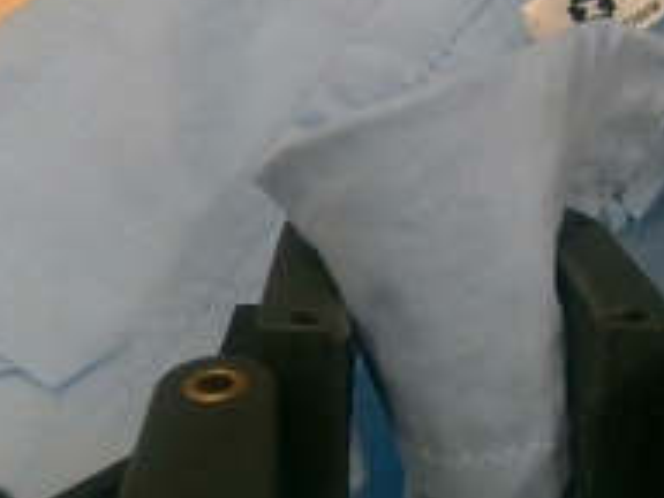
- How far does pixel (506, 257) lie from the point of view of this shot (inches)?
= 3.4
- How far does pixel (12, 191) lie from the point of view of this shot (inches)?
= 6.8
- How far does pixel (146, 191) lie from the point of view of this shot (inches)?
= 6.6
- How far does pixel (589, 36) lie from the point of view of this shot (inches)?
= 3.6
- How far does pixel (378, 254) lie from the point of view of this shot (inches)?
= 3.5
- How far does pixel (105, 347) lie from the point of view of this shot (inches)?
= 5.8
